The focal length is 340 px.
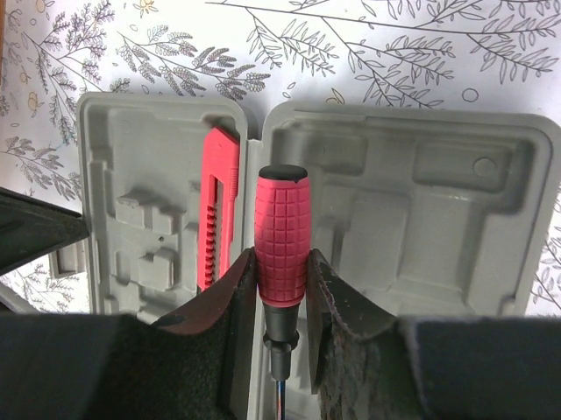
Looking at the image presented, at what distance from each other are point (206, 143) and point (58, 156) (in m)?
0.149

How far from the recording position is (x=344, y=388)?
0.061 metres

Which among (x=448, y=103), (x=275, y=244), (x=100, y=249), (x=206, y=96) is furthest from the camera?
(x=100, y=249)

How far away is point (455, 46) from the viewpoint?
14.8 cm

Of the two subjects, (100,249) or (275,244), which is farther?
(100,249)

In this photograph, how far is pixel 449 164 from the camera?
14.9 centimetres

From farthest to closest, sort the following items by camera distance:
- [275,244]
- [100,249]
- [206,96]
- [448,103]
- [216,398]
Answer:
[100,249], [206,96], [448,103], [275,244], [216,398]

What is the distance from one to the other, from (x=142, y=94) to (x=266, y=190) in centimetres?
12.2

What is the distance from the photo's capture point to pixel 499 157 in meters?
0.140

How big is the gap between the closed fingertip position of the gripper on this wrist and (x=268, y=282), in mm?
18

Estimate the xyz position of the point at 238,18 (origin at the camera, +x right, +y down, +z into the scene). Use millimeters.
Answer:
(-24, -105, 183)

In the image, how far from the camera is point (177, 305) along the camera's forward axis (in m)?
0.226

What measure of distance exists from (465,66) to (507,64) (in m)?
0.016

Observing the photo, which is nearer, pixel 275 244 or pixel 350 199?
pixel 275 244

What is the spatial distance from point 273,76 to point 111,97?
10.1 centimetres

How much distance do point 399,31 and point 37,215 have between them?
0.743 ft

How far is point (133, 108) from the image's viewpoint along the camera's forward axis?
212 mm

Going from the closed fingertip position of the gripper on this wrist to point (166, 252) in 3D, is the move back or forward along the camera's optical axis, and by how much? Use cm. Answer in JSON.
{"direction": "forward", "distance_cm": 6.5}

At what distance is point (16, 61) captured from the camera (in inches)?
10.13

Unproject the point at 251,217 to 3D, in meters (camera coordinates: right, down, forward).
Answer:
(-0.017, 0.002, 0.185)

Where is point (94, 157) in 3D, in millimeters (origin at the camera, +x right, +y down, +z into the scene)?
(-121, -37, 218)

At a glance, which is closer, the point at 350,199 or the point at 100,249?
the point at 350,199

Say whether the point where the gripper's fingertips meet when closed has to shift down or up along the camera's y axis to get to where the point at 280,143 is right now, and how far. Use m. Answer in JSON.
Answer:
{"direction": "up", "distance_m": 0.052}

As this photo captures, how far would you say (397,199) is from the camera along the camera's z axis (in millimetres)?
157

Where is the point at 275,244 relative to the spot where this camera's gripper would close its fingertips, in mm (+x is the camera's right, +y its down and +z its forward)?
(-2, -7, -22)

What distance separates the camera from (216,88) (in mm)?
197

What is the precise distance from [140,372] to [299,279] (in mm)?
100
